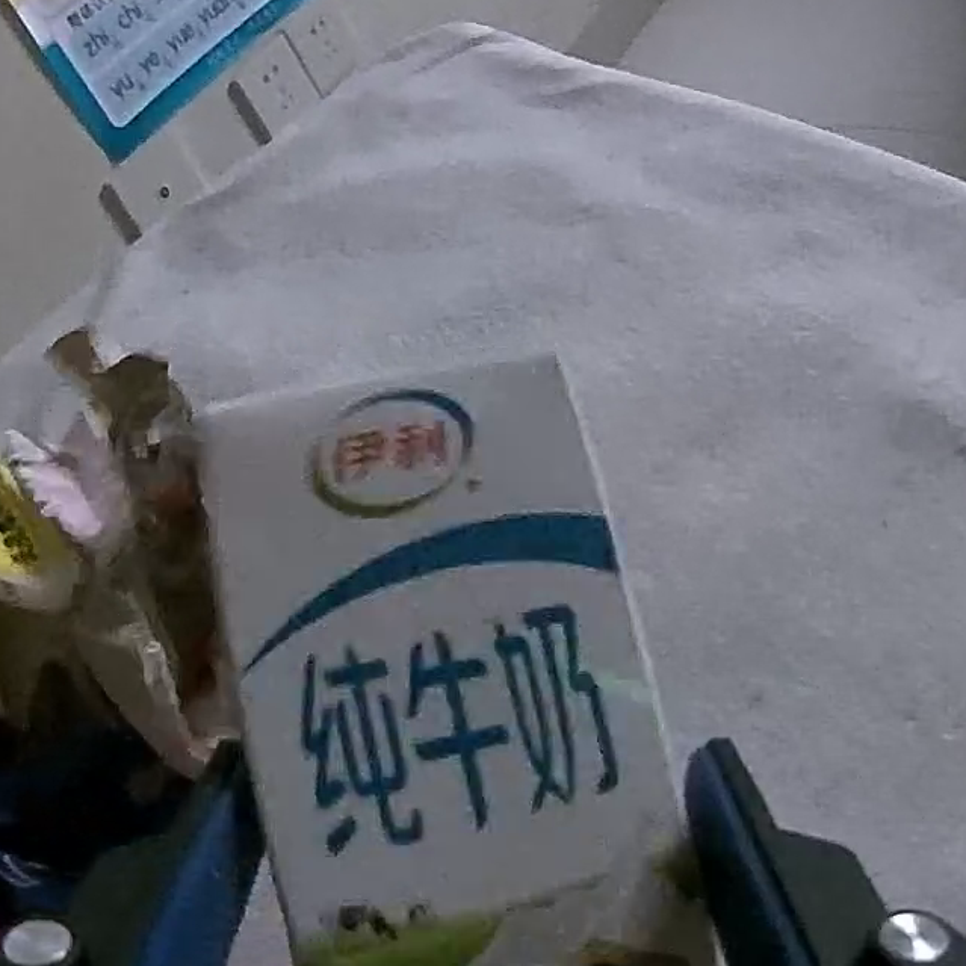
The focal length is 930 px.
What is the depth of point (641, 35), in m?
1.320
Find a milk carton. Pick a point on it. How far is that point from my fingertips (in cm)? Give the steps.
Where the fingertips would meet: pixel (484, 784), depth: about 12.9 cm
Milk carton: pixel (427, 616), depth: about 10.1 cm
Forward = object depth - fingertip depth = 10.1 - 12.9 = -2.8 cm
Right of the fingertips: about -0.6 cm
Down from the fingertips: about -2.7 cm
Distance = sqrt(forward^2 + right^2 + down^2) = sqrt((-2.8)^2 + (-0.6)^2 + (-2.7)^2) = 3.9 cm
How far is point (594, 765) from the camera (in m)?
0.099
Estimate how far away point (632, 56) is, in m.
1.284
